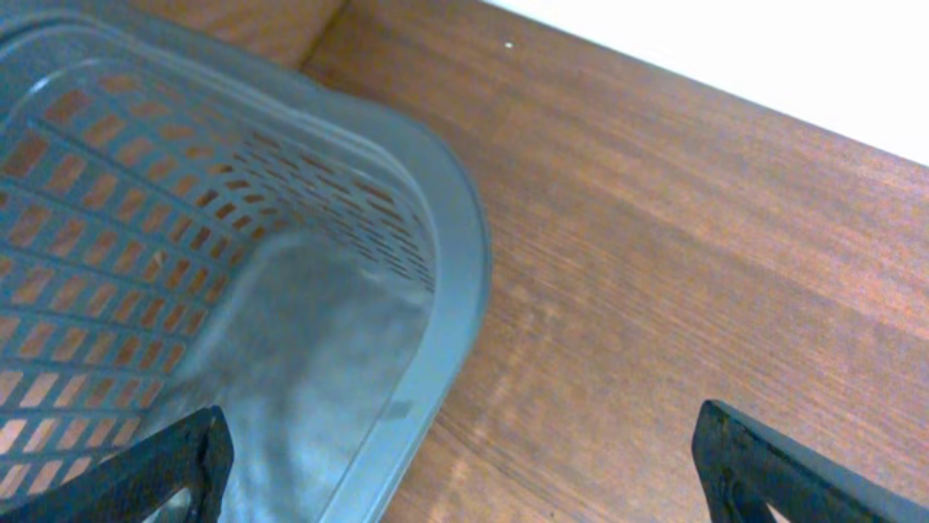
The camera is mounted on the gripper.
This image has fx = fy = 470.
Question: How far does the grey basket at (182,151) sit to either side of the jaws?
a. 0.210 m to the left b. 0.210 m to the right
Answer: a

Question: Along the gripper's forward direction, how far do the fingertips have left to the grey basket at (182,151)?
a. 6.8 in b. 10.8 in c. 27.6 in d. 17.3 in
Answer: b

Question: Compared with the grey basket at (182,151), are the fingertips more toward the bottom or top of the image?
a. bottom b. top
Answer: a

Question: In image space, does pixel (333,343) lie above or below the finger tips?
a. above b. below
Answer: a

